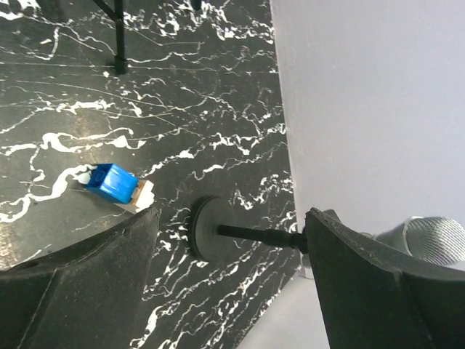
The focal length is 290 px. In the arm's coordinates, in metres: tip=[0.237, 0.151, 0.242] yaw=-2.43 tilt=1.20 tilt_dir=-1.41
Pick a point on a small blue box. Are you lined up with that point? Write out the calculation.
Small blue box: at (112, 183)
Spot straight below the gripper: (50, 203)
Error right in the image ≈ 0.048 m
Error up in the image ≈ 0.021 m
Image right, in the arm's axes = (cos(yaw), sin(yaw)) = (cos(-2.43), sin(-2.43)) = (-0.757, -0.653)
Image up, in the arm's axes = (-sin(yaw), cos(yaw)) = (0.653, -0.757)
Move = error right × image right + error up × image up = 0.048 × (-0.757, -0.653) + 0.021 × (0.653, -0.757) = (-0.023, -0.047) m
Goal = tip + move = (0.237, 0.151) + (-0.023, -0.047) = (0.214, 0.104) m
Distance to move = √((-0.023)² + (-0.047)²) = 0.052 m
Lined up (within 0.02 m)? 0.052 ≥ 0.02, so no
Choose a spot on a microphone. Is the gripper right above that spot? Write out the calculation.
Microphone: at (433, 240)
Spot straight below the gripper: (50, 203)
Error right in the image ≈ 0.176 m
Error up in the image ≈ -0.028 m
Image right, in the arm's axes = (cos(yaw), sin(yaw)) = (cos(-2.43), sin(-2.43)) = (-0.757, -0.653)
Image up, in the arm's axes = (-sin(yaw), cos(yaw)) = (0.653, -0.757)
Move = error right × image right + error up × image up = 0.176 × (-0.757, -0.653) + (-0.028) × (0.653, -0.757) = (-0.152, -0.094) m
Goal = tip + move = (0.237, 0.151) + (-0.152, -0.094) = (0.085, 0.057) m
Distance to move = √((-0.152)² + (-0.094)²) = 0.179 m
Lined up (within 0.02 m)? 0.179 ≥ 0.02, so no
